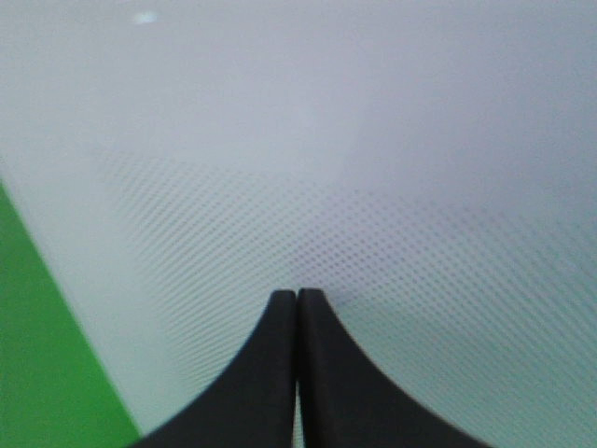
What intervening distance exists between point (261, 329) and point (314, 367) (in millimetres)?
16

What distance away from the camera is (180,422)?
2.53 inches

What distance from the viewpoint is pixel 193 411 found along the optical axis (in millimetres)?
67

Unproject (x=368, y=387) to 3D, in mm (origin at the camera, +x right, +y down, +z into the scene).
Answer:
(12, 30, 74)

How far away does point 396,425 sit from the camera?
6.3 centimetres

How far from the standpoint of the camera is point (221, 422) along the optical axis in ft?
0.211

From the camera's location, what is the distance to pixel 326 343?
0.089 m

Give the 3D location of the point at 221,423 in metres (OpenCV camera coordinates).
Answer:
(-0.010, 0.030, 0.064)

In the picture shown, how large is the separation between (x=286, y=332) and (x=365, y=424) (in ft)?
0.107

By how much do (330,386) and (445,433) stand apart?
0.019m

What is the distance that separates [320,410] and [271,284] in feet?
0.270

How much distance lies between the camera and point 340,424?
6.3 cm

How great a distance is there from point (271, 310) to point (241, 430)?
0.043 m

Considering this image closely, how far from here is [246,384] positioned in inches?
2.97

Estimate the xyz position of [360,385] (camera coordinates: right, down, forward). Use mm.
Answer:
(10, 29, 75)

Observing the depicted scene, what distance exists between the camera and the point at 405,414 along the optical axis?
0.066 metres

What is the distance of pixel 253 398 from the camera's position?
7.1cm
